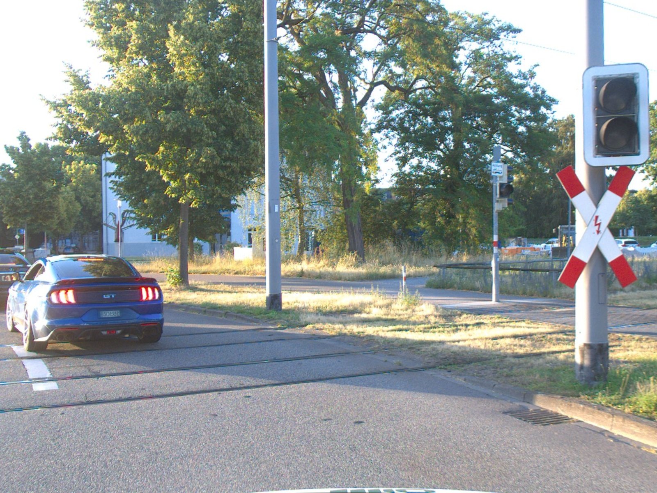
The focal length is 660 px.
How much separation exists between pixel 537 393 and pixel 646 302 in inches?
439

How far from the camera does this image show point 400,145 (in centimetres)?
3321

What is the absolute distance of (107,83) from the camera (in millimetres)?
21456

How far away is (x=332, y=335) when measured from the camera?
11.3 meters

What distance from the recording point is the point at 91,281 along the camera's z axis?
9.12m

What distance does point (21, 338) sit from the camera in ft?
37.3

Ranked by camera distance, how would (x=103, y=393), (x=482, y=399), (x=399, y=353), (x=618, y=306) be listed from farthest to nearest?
(x=618, y=306) > (x=399, y=353) > (x=103, y=393) > (x=482, y=399)

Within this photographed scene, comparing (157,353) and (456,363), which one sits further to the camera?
(157,353)

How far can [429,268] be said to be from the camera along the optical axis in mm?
26873

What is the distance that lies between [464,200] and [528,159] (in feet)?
13.6

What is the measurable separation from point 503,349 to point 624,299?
8217 millimetres

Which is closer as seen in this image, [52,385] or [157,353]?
[52,385]

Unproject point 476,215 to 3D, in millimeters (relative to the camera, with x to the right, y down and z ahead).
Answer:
(7510, -1473, 33311)

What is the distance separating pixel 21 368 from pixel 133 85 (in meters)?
10.7

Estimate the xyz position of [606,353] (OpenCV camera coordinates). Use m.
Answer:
(3.80, 1.40, 8.98)

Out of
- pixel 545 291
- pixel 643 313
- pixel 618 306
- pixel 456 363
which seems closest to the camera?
pixel 456 363

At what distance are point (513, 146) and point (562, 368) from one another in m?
30.2

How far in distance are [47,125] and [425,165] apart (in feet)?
62.2

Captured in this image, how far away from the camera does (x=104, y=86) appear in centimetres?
1841

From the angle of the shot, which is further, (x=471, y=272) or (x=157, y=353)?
(x=471, y=272)

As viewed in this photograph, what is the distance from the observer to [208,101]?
18429 millimetres

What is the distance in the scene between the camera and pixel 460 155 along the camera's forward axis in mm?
31700

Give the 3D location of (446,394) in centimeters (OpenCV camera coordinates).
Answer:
(122, 146, 683)
